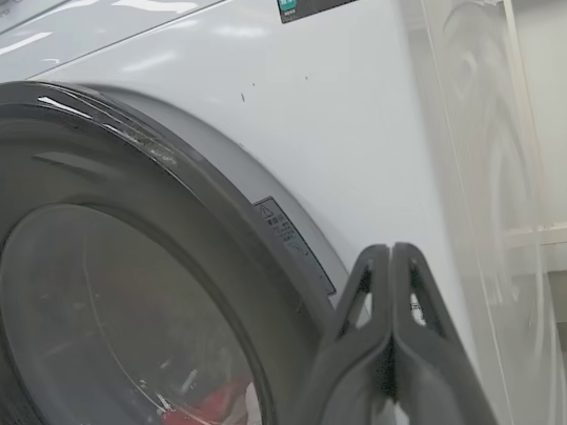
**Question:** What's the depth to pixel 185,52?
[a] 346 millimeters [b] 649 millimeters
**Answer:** a

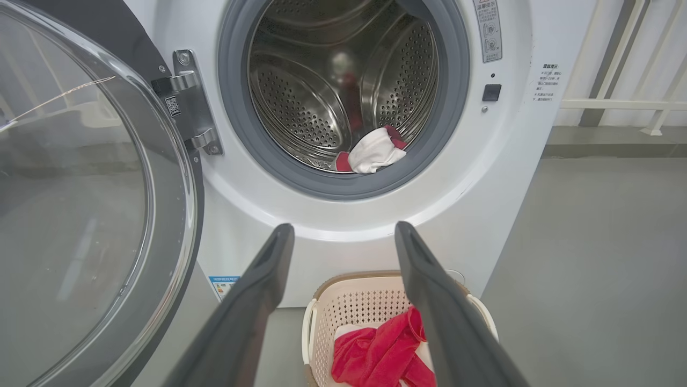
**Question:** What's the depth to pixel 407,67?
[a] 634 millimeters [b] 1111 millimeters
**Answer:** a

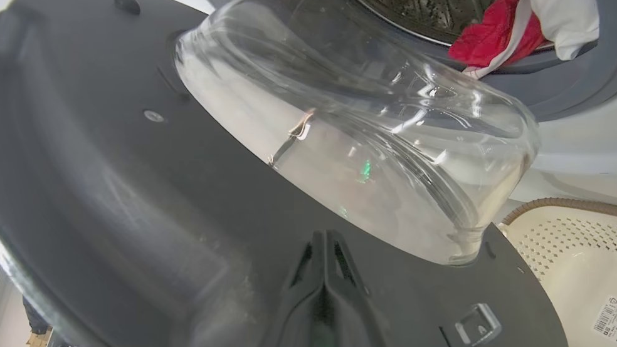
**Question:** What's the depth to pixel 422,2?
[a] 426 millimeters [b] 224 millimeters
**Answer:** a

